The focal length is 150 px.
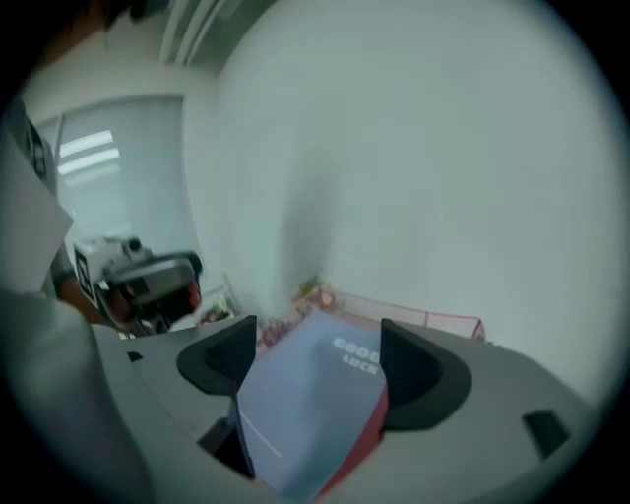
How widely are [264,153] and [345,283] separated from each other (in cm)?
63.2

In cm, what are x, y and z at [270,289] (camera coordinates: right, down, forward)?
(-25.1, 23.7, 80.3)

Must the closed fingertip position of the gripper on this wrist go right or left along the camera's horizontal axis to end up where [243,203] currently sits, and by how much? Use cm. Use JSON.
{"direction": "left", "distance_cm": 35.9}

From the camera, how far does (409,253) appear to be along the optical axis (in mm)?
390

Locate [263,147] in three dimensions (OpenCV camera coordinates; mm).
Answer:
(-223, -438, 556)

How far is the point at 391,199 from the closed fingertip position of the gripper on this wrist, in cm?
39.4

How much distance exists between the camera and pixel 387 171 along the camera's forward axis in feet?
1.166

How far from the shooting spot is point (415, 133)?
0.932ft

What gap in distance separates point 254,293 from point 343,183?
826mm

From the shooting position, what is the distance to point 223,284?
105.6cm

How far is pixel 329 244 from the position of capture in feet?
1.690

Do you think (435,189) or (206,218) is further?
(206,218)

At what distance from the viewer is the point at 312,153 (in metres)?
0.437

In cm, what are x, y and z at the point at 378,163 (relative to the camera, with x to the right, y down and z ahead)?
(17.5, -23.1, 35.9)

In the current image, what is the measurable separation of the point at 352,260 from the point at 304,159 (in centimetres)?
37.8

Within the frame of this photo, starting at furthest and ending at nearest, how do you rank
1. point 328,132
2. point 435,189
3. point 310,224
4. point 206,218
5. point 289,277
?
1. point 206,218
2. point 289,277
3. point 310,224
4. point 328,132
5. point 435,189

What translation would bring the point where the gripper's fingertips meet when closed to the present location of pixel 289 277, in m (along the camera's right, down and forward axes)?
(-0.109, 0.084, 0.578)

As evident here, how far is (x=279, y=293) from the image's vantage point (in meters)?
0.768

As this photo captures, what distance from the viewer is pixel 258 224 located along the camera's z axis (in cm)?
69.4

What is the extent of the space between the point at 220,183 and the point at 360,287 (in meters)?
0.964

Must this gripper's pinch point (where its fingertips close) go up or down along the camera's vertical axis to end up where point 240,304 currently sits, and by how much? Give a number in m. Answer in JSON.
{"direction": "down", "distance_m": 0.388}

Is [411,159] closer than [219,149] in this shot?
Yes

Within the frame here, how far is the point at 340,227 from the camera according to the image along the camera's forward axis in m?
0.473

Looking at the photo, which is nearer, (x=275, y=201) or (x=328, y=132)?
(x=328, y=132)

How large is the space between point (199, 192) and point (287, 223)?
2.858 feet

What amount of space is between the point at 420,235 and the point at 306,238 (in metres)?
0.383

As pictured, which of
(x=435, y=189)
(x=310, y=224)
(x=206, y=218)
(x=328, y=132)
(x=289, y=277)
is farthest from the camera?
(x=206, y=218)
